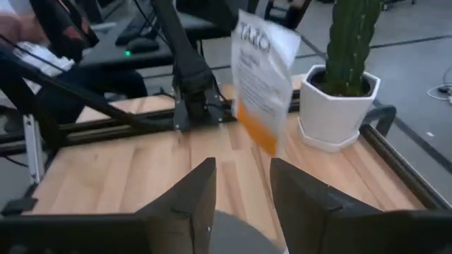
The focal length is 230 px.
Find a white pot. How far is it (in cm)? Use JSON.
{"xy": [333, 116], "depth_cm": 42.0}
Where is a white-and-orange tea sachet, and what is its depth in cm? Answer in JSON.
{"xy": [263, 77], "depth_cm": 15.6}
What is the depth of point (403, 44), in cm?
277.0
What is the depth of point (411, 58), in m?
2.48
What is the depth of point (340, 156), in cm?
47.1
